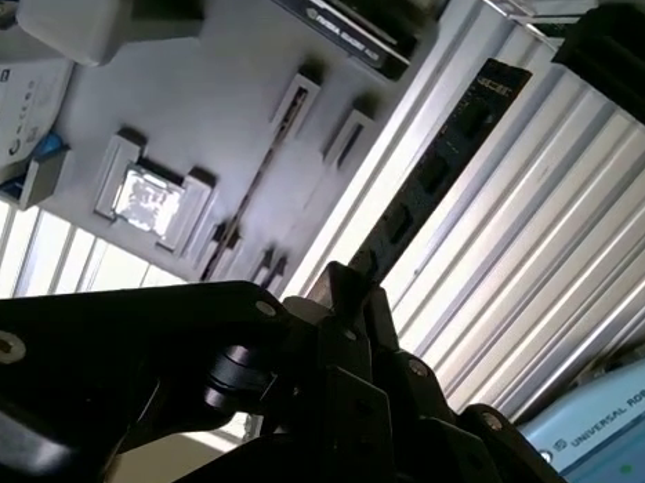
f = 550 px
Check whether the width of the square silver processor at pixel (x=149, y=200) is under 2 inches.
Yes.
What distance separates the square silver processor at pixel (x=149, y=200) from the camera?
Approximately 336 millimeters.
